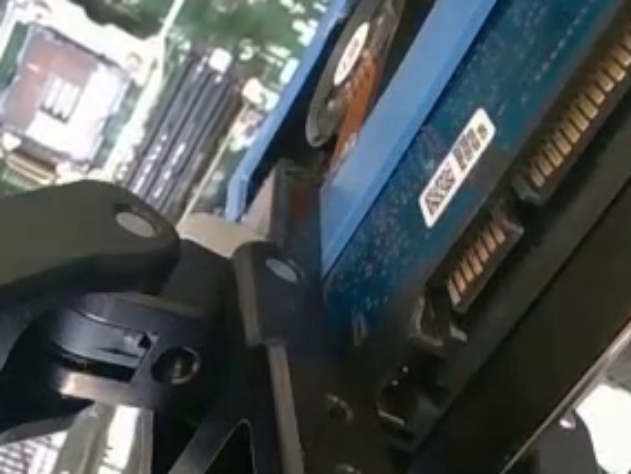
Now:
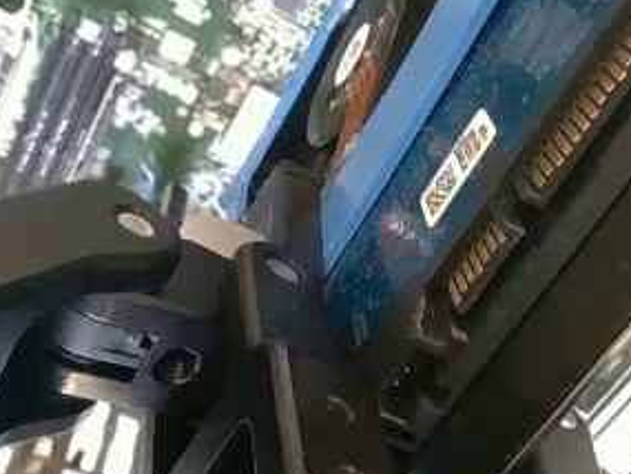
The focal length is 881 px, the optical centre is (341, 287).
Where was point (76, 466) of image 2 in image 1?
out of view
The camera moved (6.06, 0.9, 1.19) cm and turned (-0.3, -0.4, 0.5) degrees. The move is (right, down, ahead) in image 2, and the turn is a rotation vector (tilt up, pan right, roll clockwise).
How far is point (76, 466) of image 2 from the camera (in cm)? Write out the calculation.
Match in image 1: out of view, so can't triangulate
Depth: about 47.5 cm
